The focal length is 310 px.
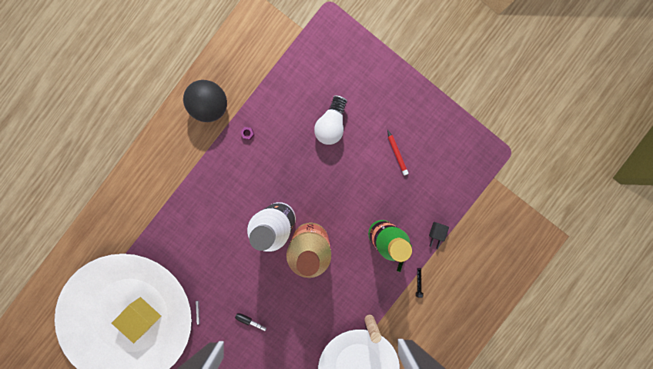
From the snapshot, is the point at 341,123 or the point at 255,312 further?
the point at 255,312

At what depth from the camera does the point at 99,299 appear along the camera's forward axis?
21.28 inches

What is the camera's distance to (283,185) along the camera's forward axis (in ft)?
1.80

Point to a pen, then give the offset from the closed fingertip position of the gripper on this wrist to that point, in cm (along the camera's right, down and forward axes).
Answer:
[397, 153], offset (12.9, -11.7, 42.3)

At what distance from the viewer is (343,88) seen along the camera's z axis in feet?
1.79

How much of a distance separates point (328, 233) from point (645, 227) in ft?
5.44

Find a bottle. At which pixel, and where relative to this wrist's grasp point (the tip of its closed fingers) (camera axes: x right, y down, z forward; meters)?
[309, 250], offset (-0.017, 0.025, 0.295)

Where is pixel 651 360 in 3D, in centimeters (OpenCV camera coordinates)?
(146.6, 79.8, 141.9)

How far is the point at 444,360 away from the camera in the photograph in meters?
0.56

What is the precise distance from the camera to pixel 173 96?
53.8 centimetres

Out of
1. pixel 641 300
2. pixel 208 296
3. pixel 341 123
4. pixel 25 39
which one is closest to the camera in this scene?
pixel 341 123

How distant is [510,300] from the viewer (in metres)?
0.57

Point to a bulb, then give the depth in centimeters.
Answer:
(331, 122), 50.1 centimeters

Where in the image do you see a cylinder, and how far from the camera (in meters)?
(373, 329), 0.506 meters

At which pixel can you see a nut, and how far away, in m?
(251, 133), 0.534 m

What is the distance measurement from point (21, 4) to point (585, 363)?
2.88 m

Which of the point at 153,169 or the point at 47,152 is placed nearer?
the point at 153,169

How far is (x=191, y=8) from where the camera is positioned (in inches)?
51.86

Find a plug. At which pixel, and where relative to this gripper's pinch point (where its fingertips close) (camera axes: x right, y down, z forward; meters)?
[438,233], offset (0.197, 0.021, 0.418)

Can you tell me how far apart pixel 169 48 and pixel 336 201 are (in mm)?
1188

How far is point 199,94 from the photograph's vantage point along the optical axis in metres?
0.47

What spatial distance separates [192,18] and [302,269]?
1330mm

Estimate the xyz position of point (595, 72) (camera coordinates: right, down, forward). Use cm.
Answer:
(117.7, -49.0, 137.4)
